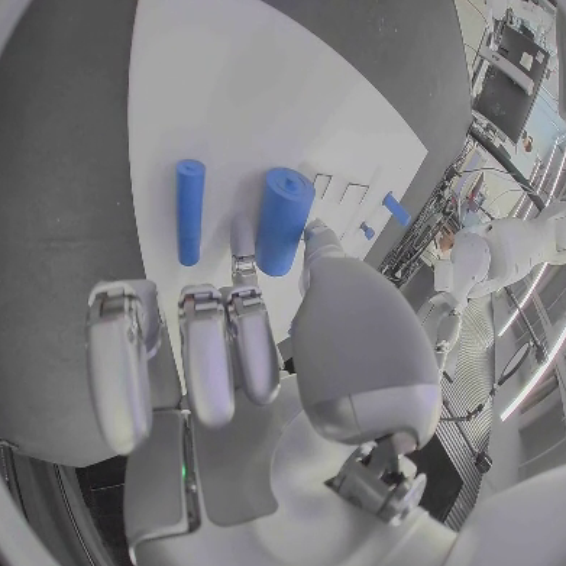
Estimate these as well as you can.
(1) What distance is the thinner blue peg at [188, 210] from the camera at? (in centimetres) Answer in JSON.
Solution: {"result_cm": 9.0}
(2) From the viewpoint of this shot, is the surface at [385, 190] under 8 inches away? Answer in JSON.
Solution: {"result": false}
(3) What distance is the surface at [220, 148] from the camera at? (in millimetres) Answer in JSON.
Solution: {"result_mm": 92}
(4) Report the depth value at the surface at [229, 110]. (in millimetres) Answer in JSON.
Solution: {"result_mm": 81}
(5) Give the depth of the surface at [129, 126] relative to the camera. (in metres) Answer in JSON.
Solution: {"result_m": 0.059}
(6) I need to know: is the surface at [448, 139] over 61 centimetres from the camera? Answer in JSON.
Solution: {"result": false}
